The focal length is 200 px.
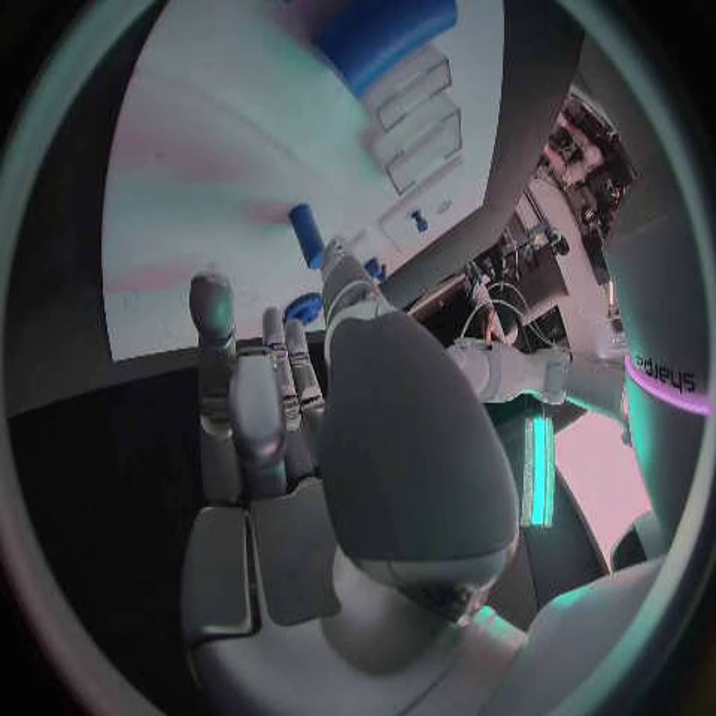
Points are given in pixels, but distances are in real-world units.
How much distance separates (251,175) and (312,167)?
0.136ft

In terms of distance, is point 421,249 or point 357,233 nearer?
point 357,233

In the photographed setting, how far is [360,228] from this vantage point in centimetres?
19.9

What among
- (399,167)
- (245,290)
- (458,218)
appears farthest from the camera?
(458,218)

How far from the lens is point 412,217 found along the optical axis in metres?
0.214

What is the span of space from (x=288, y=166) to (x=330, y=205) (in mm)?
54

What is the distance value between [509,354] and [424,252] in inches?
10.60

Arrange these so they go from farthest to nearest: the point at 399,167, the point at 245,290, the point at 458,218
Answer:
1. the point at 458,218
2. the point at 245,290
3. the point at 399,167

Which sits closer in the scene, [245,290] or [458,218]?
[245,290]

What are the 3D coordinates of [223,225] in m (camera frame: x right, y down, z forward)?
(-0.088, -0.072, 0.109)

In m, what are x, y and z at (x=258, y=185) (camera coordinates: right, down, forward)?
(-0.059, -0.087, 0.101)

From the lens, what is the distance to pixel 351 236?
20.4 cm

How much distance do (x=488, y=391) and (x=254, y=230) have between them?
44.5 centimetres

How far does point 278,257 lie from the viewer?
17.1 cm

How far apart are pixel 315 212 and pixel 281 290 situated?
0.096m

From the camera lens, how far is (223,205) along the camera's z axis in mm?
96

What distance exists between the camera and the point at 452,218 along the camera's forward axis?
27.1cm

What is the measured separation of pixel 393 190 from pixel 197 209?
16.6cm

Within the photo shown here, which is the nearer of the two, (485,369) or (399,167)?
(399,167)

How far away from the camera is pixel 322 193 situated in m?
0.135

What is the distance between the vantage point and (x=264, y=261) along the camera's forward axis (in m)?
0.165

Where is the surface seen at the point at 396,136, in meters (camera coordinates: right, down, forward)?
(0.028, -0.116, 0.100)

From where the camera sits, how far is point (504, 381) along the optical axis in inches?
14.21
